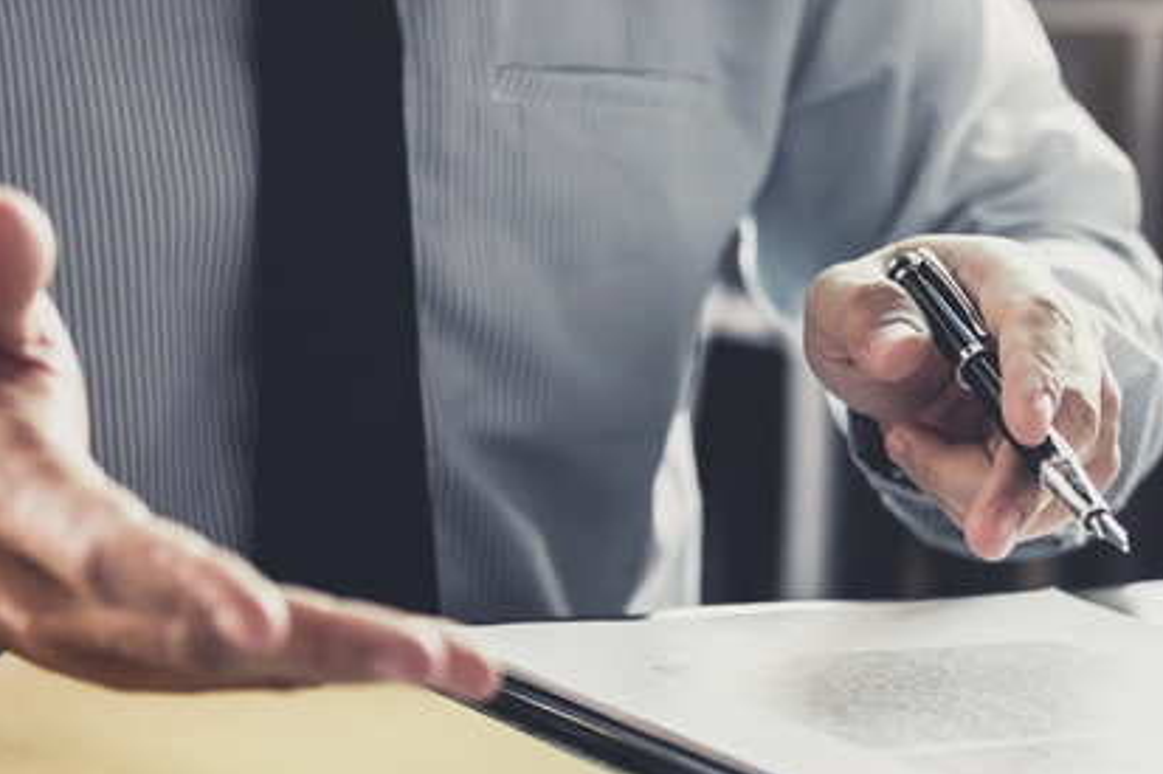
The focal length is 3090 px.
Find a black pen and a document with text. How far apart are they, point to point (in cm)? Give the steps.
Black pen: pixel (987, 387), depth ≈ 103.1 cm
Document with text: pixel (964, 719), depth ≈ 90.3 cm
Offset across the image ≈ 10.6 cm
Depth offset = 103.1 − 90.3 = 12.8 cm
Total distance = √(offset across the image² + depth offset²) = √(10.6² + 12.8²) = 16.6 cm
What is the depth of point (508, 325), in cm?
132.6
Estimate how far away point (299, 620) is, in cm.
71.9
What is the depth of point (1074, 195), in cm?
144.0
